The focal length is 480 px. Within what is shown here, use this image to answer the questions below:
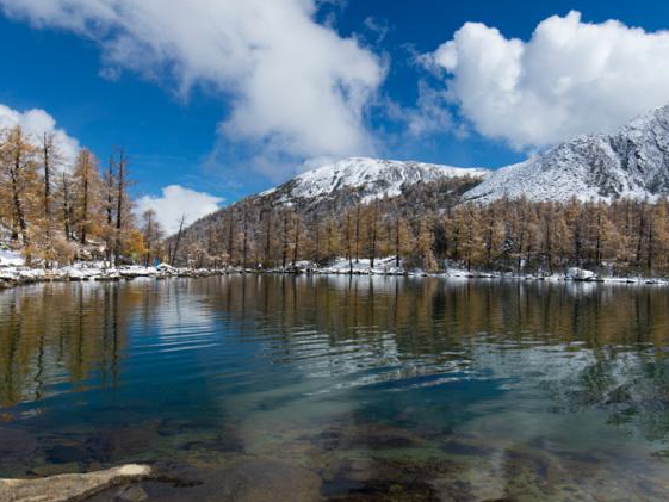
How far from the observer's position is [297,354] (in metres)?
22.0

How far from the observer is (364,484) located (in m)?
9.09

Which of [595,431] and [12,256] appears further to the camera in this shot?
[12,256]

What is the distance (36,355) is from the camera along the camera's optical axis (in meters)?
20.7

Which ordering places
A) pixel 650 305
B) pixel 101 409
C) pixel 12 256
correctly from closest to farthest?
pixel 101 409, pixel 650 305, pixel 12 256

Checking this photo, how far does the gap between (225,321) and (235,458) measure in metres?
22.7

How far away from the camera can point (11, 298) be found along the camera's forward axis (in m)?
43.5

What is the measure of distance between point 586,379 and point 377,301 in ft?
108

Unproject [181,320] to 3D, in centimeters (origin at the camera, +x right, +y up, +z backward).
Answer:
(-981, -465, -3291)

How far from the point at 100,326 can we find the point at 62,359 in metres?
9.26

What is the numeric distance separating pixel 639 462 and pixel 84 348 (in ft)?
71.3

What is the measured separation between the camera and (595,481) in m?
8.96

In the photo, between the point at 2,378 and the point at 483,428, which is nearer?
the point at 483,428

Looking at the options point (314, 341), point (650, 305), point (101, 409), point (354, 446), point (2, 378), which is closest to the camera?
point (354, 446)

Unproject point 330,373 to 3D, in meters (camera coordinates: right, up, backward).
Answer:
(-0.01, -4.76, -18.42)

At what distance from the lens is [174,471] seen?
983cm

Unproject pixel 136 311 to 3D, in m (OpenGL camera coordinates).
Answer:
(-14.03, -4.50, -36.49)

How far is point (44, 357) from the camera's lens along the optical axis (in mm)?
20612

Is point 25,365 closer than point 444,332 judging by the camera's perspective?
Yes

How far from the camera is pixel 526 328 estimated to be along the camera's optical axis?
3070cm

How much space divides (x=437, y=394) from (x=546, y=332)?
1693 centimetres

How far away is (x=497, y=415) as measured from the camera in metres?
13.3

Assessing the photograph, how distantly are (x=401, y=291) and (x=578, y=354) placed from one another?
43.8 m
